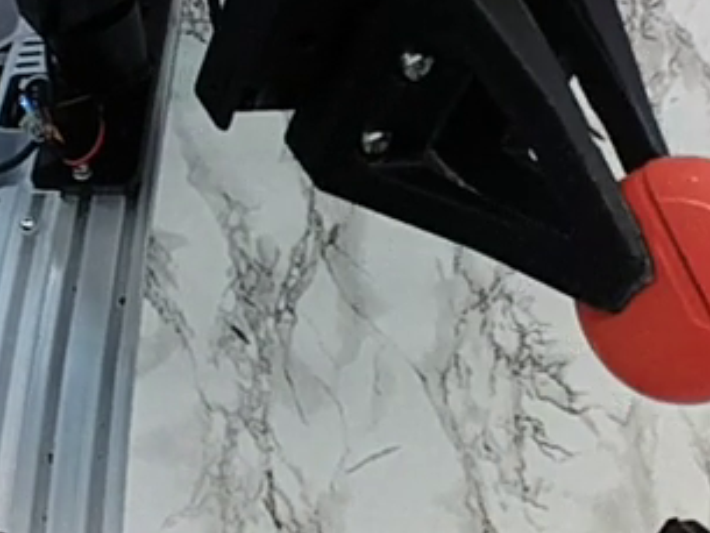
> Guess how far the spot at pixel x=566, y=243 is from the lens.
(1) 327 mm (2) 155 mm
2
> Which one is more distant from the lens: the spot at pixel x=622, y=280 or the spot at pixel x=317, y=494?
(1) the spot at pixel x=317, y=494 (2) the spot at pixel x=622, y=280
1
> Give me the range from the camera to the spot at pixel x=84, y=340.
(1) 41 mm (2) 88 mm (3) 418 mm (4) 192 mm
3
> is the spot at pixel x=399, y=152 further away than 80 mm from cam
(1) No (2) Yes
2
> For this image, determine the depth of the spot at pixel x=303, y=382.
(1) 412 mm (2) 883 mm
1
